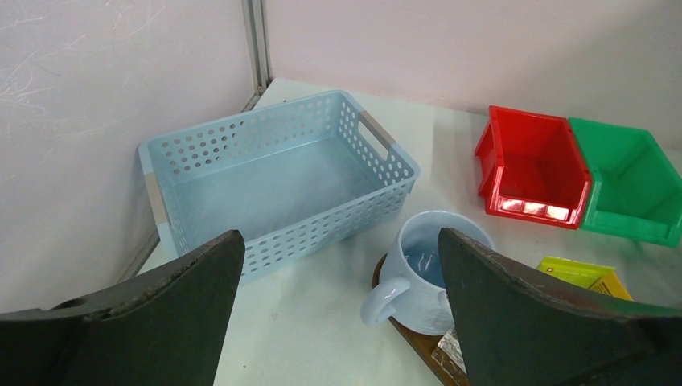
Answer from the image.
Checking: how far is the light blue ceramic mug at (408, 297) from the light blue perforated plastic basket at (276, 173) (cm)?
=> 29.1
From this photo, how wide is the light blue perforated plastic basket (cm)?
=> 29.7
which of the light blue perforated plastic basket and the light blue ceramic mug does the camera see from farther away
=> light blue perforated plastic basket
